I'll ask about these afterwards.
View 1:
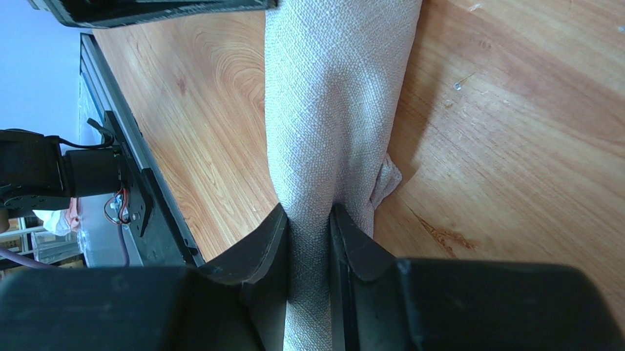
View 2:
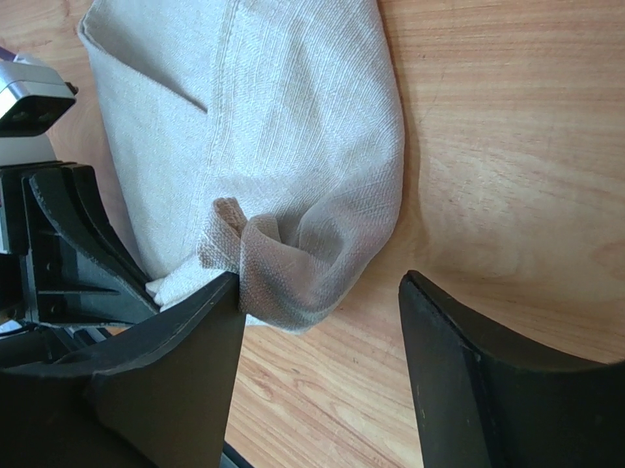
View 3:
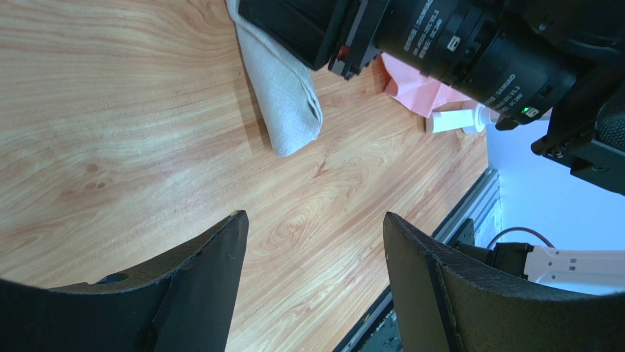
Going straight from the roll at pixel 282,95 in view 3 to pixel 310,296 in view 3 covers 205 millimetres.
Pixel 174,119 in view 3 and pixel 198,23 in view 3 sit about 71 millimetres from each other.
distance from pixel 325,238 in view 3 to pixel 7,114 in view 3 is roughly 261 millimetres
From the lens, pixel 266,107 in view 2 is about 192 millimetres away.
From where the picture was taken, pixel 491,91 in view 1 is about 111 millimetres away.
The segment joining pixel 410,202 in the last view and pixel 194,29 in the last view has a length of 362 millimetres.
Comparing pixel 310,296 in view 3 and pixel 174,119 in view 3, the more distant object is pixel 310,296 in view 3.
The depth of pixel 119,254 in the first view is 545 millimetres.
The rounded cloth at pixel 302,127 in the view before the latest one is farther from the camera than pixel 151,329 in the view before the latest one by 89 millimetres.
